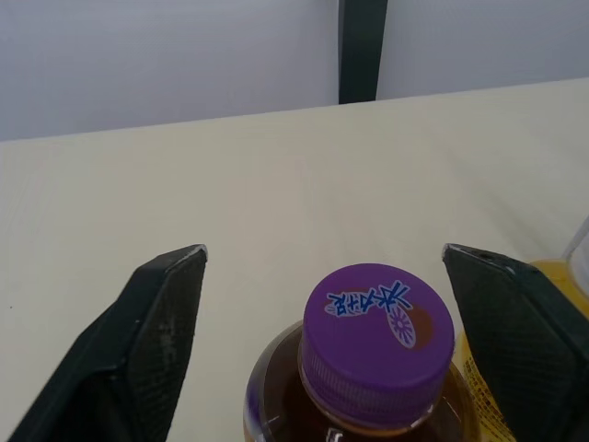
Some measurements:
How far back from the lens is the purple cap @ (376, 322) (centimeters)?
Maybe 7.9 centimeters.
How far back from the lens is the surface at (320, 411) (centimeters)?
Maybe 8.1 centimeters.
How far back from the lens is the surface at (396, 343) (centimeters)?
Maybe 7.6 centimeters.
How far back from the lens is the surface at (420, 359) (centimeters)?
Maybe 7.6 centimeters.
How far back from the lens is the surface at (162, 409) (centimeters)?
Maybe 6.8 centimeters.
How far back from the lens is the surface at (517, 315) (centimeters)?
Maybe 6.9 centimeters.
